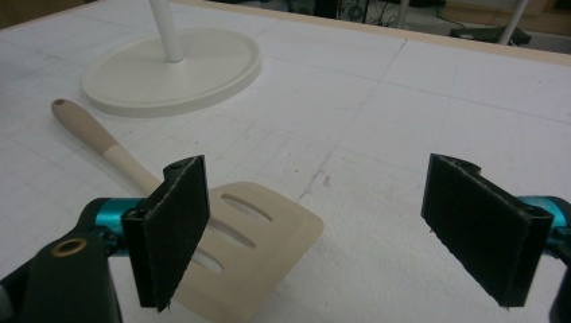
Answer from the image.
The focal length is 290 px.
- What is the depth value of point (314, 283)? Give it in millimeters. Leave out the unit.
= 162
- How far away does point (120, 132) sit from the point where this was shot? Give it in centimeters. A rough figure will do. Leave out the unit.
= 27
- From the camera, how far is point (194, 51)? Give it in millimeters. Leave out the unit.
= 369
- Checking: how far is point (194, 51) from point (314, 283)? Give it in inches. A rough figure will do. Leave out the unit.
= 13
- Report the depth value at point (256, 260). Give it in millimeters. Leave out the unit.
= 173
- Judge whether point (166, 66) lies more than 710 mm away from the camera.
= no
